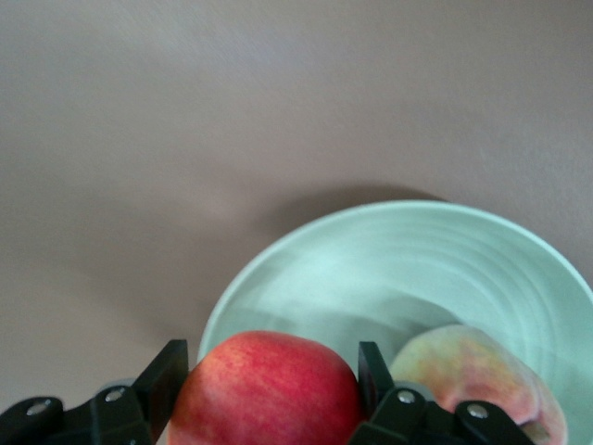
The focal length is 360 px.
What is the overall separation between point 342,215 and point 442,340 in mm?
77

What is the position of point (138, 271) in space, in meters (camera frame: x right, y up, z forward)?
(-0.096, -0.028, 0.215)

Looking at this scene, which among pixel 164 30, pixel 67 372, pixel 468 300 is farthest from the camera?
pixel 67 372

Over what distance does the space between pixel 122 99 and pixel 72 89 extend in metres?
0.03

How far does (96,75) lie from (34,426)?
167 millimetres

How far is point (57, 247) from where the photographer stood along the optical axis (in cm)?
21.4

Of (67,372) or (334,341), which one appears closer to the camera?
(334,341)

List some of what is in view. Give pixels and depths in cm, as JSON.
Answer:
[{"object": "green plate", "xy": [445, 263], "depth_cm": 19.8}, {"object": "peach", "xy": [468, 375], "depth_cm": 15.8}, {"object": "apple", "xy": [269, 388], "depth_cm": 13.0}]

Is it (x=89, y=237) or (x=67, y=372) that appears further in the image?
(x=67, y=372)

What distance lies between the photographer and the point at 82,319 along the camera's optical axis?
225 mm

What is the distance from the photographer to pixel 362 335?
0.21m

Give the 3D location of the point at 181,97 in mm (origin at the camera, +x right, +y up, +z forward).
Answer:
(-62, 67, 189)

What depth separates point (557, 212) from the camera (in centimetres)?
19.4

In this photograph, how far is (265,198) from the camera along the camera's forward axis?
0.20 meters

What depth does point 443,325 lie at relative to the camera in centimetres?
20.7

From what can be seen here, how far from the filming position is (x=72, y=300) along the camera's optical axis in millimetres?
222

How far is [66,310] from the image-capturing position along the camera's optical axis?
22.4 cm

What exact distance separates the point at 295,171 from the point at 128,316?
5.44 inches
